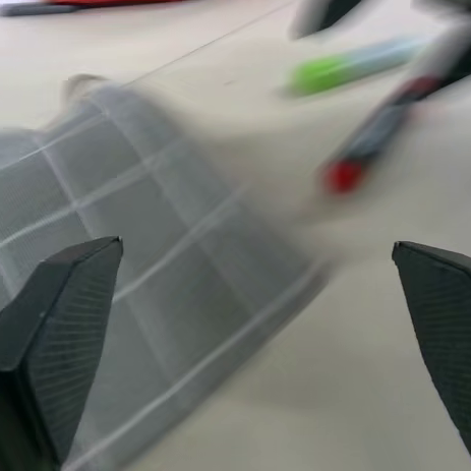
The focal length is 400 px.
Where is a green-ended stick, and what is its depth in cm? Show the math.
Location: (343, 65)
Edge pixels: (353, 50), (361, 79)
Apparent span = √((361 − 353)² + (79 − 50)²) = 30 px
Real span ≈ 2.3 cm
Distance = focal length × real span ÷ apparent span = 400 × 2.3 ÷ 30 = 30.7 cm
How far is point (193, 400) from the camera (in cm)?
15.6
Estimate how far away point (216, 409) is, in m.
0.15
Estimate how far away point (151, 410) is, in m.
0.15
